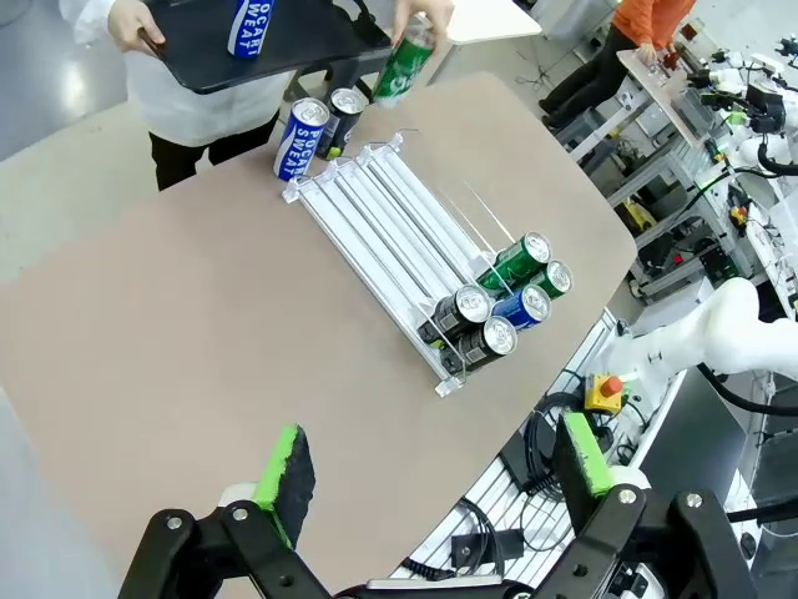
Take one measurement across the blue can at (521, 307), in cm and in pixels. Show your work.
Physical size: about 5.0 cm
Endpoints: (513, 293), (532, 325)
Size in pixels = sqrt((532 - 513)^2 + (325 - 293)^2) = 37 px
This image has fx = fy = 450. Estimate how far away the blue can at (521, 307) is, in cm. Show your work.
Distance = focal length * physical size / size in pixels = 450 * 5.0 / 37 = 60.8 cm
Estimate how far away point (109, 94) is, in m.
1.502
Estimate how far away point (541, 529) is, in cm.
78.0
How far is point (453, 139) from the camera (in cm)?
85.4
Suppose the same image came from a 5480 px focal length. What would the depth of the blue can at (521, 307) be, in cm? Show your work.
Distance = focal length * physical size / size in pixels = 5480 * 5.0 / 37 = 740.5 cm
